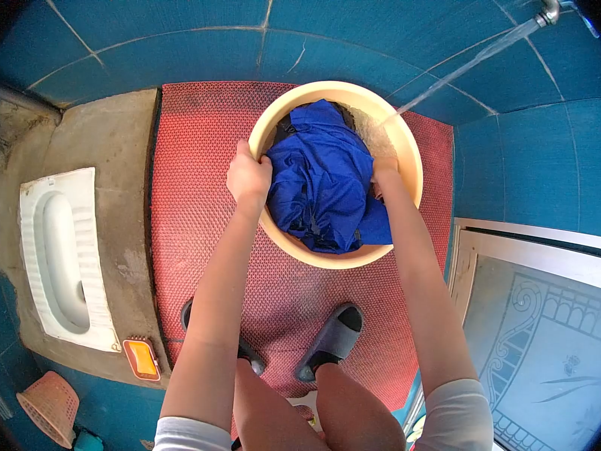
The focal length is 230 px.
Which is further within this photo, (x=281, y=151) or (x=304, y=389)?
(x=304, y=389)

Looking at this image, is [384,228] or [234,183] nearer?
[234,183]

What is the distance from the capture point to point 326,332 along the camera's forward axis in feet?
1.799

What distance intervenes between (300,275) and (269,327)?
160 millimetres

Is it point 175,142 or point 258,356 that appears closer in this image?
point 175,142

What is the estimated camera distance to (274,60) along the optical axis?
1.207ft

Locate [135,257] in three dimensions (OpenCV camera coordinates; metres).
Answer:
(-0.370, 0.070, 0.420)

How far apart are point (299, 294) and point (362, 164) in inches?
13.43

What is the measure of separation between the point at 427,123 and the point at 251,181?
22.39 inches

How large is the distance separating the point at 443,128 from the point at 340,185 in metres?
0.477

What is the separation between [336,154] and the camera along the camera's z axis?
399 millimetres

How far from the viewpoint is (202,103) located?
1.459 ft

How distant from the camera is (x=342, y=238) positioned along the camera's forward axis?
42.2 centimetres

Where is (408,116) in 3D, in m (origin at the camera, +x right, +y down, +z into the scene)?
(0.314, -0.317, 0.565)

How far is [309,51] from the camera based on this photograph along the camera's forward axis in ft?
1.108

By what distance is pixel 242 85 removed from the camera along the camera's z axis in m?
0.446

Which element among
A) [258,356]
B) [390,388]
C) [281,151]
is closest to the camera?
[281,151]

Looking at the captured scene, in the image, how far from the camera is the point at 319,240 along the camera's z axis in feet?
1.495

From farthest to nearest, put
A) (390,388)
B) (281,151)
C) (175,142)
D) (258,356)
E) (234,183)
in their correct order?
(390,388), (258,356), (175,142), (281,151), (234,183)

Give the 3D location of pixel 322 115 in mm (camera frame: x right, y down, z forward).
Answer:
(41, -209, 402)

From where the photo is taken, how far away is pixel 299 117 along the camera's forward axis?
398 millimetres

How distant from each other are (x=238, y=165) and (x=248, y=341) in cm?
43.6

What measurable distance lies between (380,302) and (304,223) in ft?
1.190
